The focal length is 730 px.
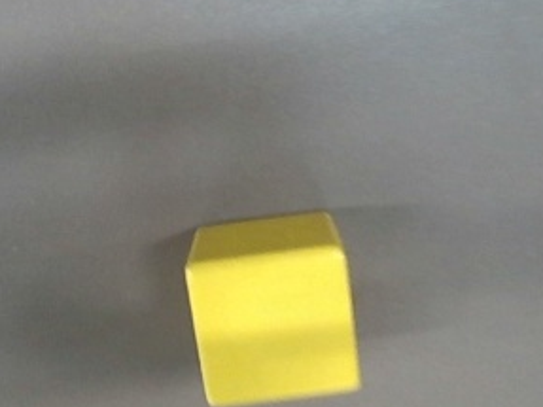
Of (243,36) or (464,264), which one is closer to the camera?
(243,36)

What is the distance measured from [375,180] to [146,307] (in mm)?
99

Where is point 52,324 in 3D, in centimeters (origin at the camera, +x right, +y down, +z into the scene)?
(-8.5, 4.7, 28.2)

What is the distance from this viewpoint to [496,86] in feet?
0.864

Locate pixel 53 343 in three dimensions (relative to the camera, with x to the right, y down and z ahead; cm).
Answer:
(-8.5, 5.5, 28.4)

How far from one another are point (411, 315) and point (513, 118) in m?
0.083

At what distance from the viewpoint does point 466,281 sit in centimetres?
28.0

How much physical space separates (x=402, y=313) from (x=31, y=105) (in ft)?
0.521

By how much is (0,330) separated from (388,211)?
156 millimetres

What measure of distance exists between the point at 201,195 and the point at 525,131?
12.0cm

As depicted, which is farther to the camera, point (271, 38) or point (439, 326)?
point (439, 326)

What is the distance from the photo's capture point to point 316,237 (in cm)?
24.2

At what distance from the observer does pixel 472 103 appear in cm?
26.5

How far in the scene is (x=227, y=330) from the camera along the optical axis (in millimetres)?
232

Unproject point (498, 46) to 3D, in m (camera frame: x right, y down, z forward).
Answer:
(0.080, -0.056, 0.260)

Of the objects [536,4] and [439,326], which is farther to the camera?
[439,326]

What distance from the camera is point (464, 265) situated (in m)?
0.279

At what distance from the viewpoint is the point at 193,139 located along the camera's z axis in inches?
10.48

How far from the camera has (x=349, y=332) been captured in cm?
23.2

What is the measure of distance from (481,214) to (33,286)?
0.172 meters

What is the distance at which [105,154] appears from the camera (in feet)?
0.875
